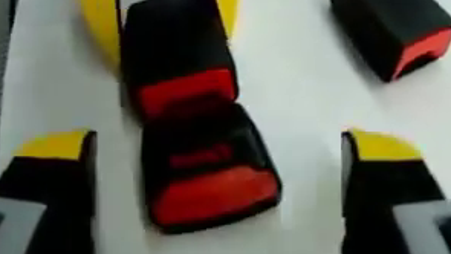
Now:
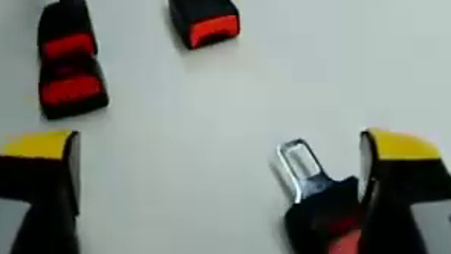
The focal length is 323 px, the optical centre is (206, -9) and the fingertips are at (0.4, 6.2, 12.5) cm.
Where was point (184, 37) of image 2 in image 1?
[369, 55]
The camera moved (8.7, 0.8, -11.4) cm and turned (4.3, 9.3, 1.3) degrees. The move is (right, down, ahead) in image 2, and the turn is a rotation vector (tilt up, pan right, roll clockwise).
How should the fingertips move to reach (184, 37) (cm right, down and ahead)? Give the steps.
Match in image 1: (369, 55)
Lens distortion: too large to triangulate
Depth by eye ~ 27.7 cm
Right of the camera = (x - centre x) * depth / focal length = (184 - 206) * 27.7 / 323 = -1.9 cm
Down from the camera = (y - centre y) * depth / focal length = (37 - (-9)) * 27.7 / 323 = 3.9 cm
From the fingertips = (right, down, depth) - fingertips = (-1.9, 3.9, 27.7) - (0.4, 6.2, 12.5) = (-2.3, -2.3, 15.2) cm
Between the fingers? no
